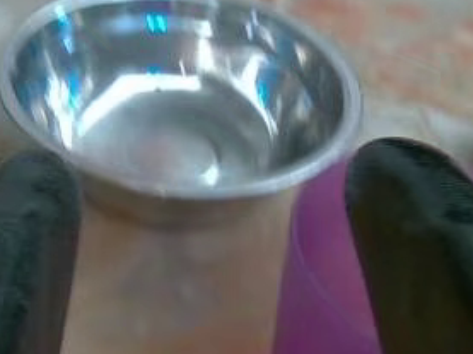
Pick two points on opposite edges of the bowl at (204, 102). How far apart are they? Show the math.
True span ≈ 14.1 cm
Edge pixels: (2, 102), (361, 102)
Apparent span = 361 − 2 = 359 px
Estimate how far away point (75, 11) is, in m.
0.312
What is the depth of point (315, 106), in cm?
29.3
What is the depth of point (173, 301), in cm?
25.2
